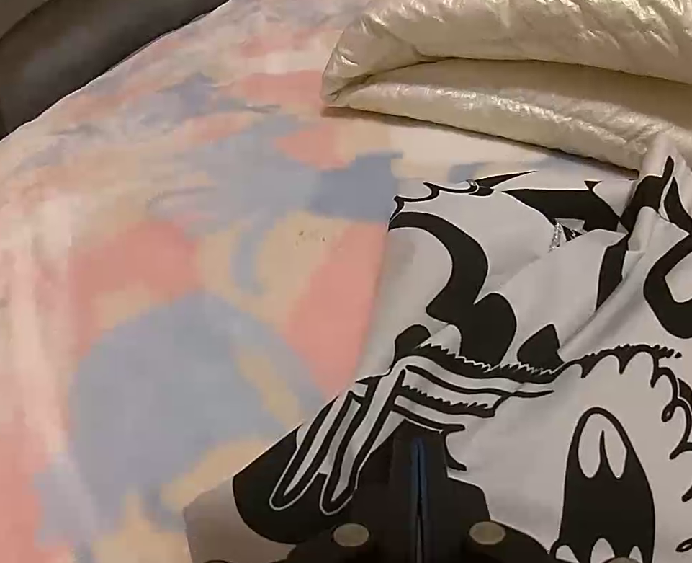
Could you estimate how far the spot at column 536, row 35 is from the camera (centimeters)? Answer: 23.3 cm
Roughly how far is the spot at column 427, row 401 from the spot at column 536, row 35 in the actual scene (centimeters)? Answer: 23.6 cm
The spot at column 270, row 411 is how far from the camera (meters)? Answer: 0.157 m
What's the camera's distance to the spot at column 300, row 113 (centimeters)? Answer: 32.8 cm
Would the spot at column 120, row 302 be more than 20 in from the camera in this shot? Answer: no
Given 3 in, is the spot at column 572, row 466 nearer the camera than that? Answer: no
